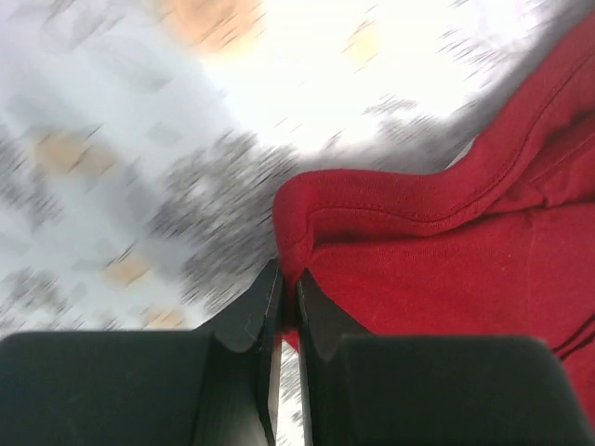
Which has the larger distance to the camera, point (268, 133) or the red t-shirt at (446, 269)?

My answer is the red t-shirt at (446, 269).

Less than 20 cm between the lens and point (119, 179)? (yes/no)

yes

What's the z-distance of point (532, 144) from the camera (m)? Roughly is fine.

About 0.15 m from the camera.

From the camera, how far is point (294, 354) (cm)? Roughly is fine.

It's about 17 cm away.

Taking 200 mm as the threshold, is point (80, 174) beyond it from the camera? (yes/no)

no

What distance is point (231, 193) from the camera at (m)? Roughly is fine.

About 0.13 m from the camera.

